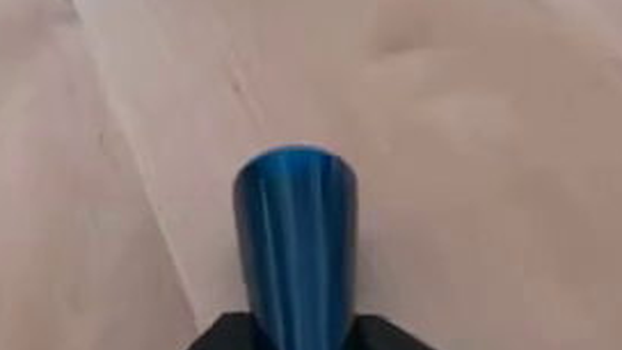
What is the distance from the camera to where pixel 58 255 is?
0.110 meters

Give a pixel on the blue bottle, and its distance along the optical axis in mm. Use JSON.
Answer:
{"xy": [293, 266], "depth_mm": 96}

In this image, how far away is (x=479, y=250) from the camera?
0.362ft

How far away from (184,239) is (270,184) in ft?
0.063

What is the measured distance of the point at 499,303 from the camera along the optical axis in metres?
0.105

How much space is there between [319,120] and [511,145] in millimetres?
31

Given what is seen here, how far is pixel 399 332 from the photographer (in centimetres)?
9.8

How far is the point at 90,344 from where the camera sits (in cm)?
10.0

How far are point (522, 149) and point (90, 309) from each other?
0.072 m

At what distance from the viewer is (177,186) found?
118 millimetres

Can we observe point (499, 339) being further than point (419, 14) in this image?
No

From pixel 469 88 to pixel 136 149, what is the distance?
0.190ft

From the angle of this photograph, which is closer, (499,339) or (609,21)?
(499,339)

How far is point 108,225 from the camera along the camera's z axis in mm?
113

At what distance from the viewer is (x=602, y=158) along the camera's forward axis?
0.399ft

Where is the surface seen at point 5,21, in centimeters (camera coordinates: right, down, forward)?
(-6.1, -3.1, 14.5)

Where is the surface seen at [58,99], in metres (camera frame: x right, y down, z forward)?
(-0.046, -0.014, 0.131)
